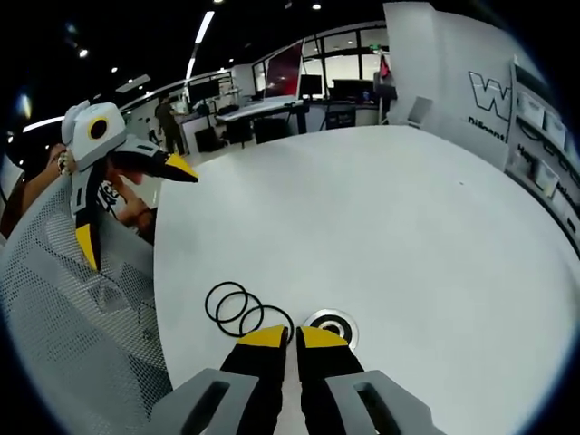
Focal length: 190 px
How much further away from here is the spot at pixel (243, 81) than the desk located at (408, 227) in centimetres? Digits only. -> 280.9
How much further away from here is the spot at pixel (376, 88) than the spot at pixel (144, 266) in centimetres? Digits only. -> 135.1
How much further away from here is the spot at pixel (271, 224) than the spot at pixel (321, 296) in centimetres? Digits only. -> 8.0
